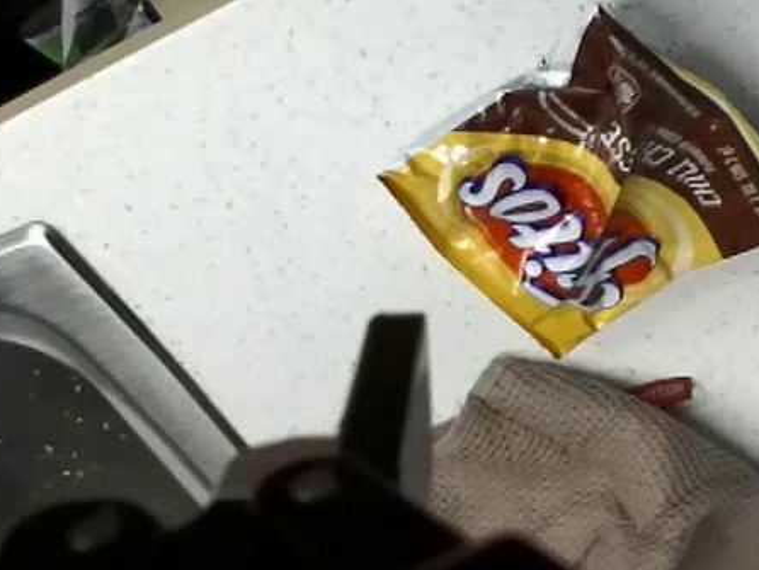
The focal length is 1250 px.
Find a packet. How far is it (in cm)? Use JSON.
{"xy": [598, 184], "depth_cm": 45.1}
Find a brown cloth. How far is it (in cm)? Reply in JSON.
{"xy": [576, 470], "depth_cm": 52.8}
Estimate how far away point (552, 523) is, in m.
0.53
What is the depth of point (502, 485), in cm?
53.6
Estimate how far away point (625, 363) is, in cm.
53.9
